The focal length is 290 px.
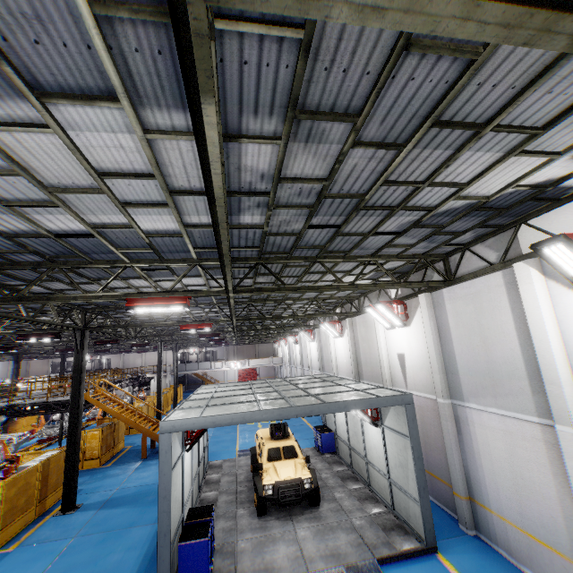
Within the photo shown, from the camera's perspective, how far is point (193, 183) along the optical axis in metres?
4.96

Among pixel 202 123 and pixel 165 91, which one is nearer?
pixel 202 123

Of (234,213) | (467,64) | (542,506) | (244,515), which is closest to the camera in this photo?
(467,64)

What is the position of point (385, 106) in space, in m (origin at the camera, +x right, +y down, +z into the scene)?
(1.26, -2.29, 3.65)

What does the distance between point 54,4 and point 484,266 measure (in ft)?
33.6

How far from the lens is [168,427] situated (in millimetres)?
8227

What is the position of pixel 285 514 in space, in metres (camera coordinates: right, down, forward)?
(-0.05, 8.64, 10.87)

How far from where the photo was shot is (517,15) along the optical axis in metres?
1.62

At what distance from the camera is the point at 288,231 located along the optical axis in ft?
23.8

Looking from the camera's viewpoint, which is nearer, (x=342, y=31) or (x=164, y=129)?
(x=342, y=31)

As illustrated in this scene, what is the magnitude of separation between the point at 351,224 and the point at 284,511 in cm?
1110

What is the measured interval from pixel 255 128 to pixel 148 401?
108ft

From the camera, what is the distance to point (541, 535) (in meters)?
7.25

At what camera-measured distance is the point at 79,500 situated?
13695mm

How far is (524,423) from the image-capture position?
24.8ft

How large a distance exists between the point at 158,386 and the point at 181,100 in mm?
29769

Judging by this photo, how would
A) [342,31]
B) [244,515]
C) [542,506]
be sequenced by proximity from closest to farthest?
[342,31]
[542,506]
[244,515]

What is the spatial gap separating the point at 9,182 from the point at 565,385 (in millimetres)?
11471

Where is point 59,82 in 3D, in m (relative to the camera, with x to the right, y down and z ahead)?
(-2.39, -2.14, 3.02)

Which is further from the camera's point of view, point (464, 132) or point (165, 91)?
point (464, 132)

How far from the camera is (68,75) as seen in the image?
2.95m

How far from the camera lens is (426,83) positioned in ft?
11.0

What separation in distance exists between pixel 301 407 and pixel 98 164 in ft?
26.2
